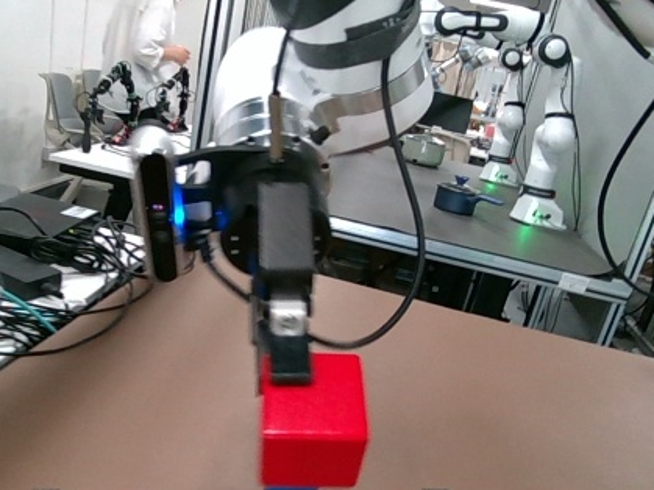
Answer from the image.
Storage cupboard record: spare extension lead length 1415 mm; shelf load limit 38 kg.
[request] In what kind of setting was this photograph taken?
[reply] The photograph was taken in a robotics laboratory.
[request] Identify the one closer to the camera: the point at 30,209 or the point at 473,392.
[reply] The point at 473,392.
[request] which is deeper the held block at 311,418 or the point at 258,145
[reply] The point at 258,145.
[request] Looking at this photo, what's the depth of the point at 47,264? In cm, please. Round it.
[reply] 105 cm.
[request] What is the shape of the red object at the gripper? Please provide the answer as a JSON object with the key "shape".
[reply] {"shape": "cube"}
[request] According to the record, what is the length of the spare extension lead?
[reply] 1415 mm
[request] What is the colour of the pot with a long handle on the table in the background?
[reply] Dark blue
